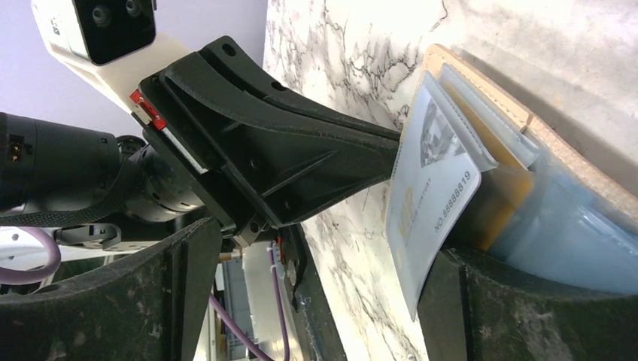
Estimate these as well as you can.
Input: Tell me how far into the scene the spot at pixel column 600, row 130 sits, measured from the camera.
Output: 87 mm
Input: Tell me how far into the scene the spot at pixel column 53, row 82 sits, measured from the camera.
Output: 517 mm
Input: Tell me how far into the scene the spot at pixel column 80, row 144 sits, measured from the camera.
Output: 184 mm
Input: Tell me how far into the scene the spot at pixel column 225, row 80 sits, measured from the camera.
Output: 159 mm
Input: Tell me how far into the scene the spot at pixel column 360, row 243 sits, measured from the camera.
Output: 231 mm
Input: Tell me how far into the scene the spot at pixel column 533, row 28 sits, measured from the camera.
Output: 103 mm
